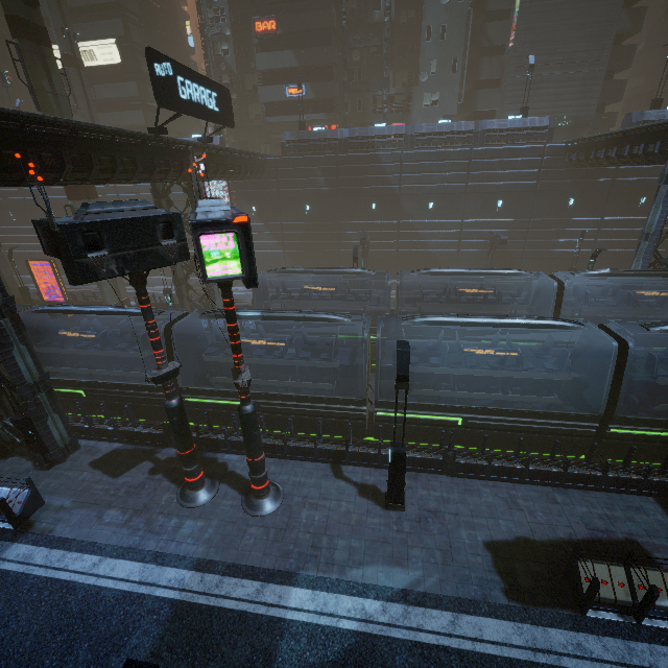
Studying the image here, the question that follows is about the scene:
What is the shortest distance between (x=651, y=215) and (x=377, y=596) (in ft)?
77.7

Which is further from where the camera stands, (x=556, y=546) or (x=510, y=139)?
(x=510, y=139)

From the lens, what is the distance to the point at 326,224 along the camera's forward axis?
3400 cm

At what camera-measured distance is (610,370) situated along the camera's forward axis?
11273 mm

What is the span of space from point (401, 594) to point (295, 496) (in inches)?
172

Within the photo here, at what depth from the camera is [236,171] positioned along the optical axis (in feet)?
86.1

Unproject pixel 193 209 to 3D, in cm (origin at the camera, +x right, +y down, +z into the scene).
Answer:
(-914, -812, 2173)

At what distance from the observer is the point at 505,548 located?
9.76 m

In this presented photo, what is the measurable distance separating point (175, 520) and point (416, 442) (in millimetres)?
9246

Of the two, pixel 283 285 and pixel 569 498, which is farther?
pixel 283 285

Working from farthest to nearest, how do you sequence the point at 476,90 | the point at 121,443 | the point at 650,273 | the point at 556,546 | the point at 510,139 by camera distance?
the point at 476,90, the point at 510,139, the point at 650,273, the point at 121,443, the point at 556,546

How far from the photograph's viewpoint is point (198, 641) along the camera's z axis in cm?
802

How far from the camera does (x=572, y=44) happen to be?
33.6 m

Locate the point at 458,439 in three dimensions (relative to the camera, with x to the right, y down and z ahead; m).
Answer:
(5.02, 4.26, 13.45)

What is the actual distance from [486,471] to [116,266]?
12916mm

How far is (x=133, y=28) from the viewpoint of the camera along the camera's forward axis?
1608 inches

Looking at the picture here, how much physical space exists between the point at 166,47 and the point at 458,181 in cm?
4663

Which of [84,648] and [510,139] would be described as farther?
[510,139]

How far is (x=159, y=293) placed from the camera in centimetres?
3353

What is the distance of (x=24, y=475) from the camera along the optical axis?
12.8 meters

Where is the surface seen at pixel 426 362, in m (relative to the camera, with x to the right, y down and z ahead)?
(3.74, 1.16, 13.53)

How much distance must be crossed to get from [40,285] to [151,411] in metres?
21.7

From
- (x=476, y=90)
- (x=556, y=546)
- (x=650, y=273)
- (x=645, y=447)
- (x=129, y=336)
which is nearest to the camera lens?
(x=556, y=546)
